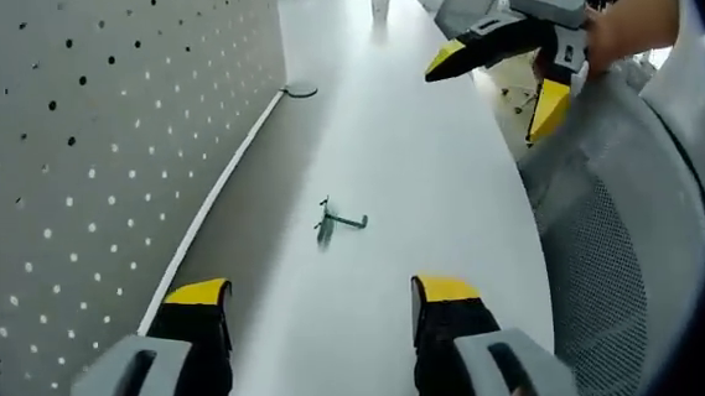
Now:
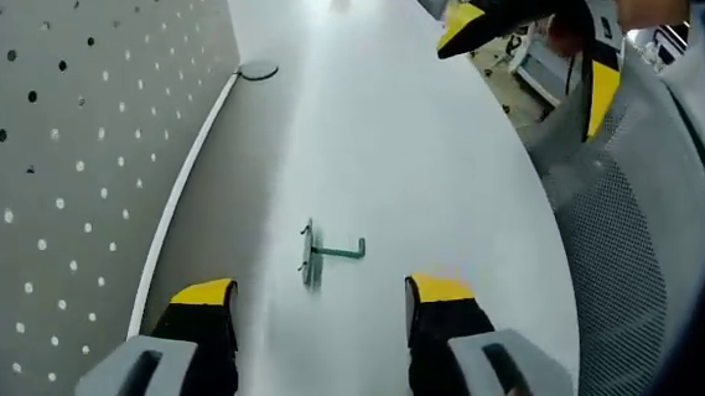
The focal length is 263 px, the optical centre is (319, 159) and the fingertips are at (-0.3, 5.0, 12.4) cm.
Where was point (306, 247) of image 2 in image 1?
[323, 212]
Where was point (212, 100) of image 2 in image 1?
[261, 109]
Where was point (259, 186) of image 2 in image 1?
[290, 184]
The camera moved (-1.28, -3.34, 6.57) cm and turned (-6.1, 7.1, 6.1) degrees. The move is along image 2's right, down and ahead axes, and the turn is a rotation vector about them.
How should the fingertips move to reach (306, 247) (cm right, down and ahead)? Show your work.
Same point in image 1: (323, 212)
Lens distortion: small
Without the rotation = (323, 212) rotated by (6.1, -7.1, -6.1) degrees = (295, 185)
Disparity in y = 185 - 247 = -62 px
Pixels from centre = 185 - 159 = 26 px
Depth = (focal length · move down - pixels from centre · move ahead) / disparity = (263 · (-3.34) - 26 · 6.57) / (-62) = (-878.42 - 170.82) / (-62) = -1049.24 / (-62) = 16.9 cm
Right of the camera ≈ -0.9 cm
Down from the camera ≈ 5.9 cm
Offset = (right, down, depth) - fingertips = (-0.9, 5.9, 16.9) - (-0.3, 5.0, 12.4) = (-0.6, 0.9, 4.5) cm
Between the fingers? no
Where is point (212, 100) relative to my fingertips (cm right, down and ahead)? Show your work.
Same point in image 1: (261, 109)
Lens distortion: too large to triangulate
Depth ≈ 27.4 cm
Right of the camera ≈ -12.1 cm
Down from the camera ≈ -6.6 cm
Offset = (right, down, depth) - fingertips = (-12.1, -6.6, 27.4) - (-0.3, 5.0, 12.4) = (-11.8, -11.6, 15.0) cm
Between the fingers? no
